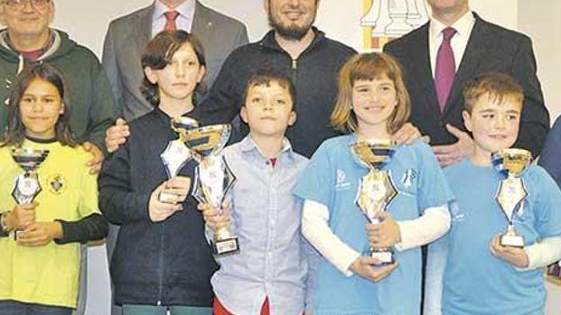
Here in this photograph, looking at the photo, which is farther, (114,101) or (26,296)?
(114,101)

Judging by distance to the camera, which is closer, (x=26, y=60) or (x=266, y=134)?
(x=266, y=134)

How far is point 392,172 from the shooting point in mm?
3111

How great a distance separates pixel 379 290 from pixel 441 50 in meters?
1.27

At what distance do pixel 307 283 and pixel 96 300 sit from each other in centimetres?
219

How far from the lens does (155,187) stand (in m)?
3.29

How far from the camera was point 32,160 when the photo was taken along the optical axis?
11.0 feet

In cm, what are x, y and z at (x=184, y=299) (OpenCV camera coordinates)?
(-37, 55, 321)

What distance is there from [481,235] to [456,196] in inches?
7.2

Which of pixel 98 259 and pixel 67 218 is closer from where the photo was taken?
pixel 67 218

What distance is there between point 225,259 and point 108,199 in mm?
513

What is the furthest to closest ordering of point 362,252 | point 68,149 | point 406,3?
point 406,3
point 68,149
point 362,252

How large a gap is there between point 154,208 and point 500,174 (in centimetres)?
131

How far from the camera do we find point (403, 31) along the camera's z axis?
4.54 m

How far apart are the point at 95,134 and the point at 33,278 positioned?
75cm

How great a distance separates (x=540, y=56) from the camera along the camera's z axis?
195 inches

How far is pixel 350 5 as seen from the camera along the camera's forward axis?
4550mm

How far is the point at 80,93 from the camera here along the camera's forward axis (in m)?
3.94

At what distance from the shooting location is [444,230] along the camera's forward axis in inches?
120

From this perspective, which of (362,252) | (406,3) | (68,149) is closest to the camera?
(362,252)

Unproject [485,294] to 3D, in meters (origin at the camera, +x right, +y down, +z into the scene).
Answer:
(0.76, 0.51, 3.05)

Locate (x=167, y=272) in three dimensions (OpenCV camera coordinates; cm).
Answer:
(-43, 44, 321)

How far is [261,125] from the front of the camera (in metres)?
3.20
